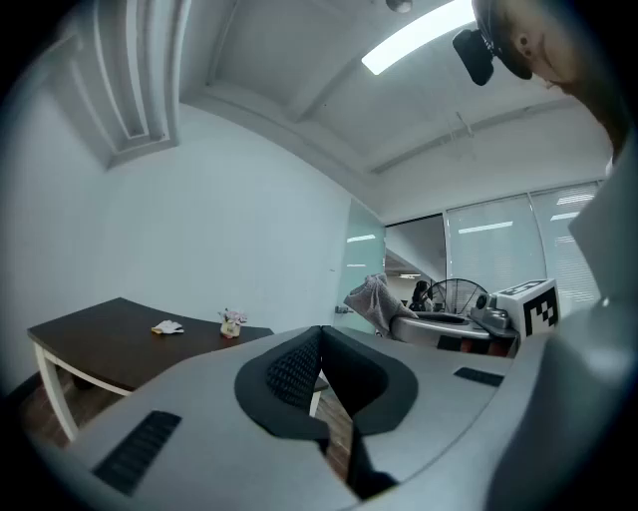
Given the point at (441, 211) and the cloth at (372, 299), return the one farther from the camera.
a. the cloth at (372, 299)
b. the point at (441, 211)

b

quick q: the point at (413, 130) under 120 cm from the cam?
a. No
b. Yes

a

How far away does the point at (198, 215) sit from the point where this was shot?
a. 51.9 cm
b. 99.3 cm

b

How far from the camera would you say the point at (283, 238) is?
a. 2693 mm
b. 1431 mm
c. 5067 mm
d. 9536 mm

b

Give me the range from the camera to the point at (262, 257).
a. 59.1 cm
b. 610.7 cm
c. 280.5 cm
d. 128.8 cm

d

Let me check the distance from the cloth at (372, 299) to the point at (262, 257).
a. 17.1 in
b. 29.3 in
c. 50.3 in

c

